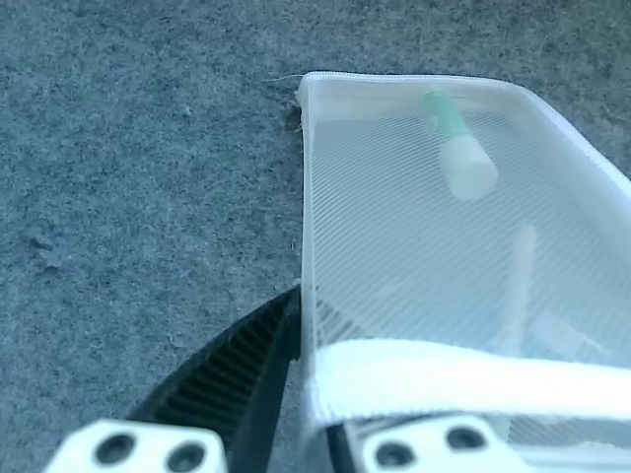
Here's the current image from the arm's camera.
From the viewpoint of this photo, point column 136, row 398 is 0.25 metres away.
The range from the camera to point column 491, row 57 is 0.26 metres.
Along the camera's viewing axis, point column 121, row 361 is 0.25 metres out.
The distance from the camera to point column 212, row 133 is 0.27 metres.
